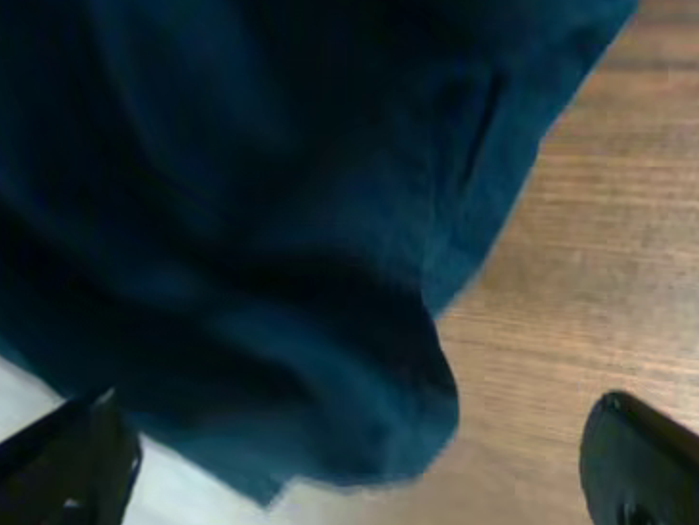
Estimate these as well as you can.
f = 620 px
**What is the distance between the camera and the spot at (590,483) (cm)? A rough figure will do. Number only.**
9

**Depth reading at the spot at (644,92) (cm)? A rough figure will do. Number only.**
14

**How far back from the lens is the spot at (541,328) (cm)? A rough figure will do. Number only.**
17

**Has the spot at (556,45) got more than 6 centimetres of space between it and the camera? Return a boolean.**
true

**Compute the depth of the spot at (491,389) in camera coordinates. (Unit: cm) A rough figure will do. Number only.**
18

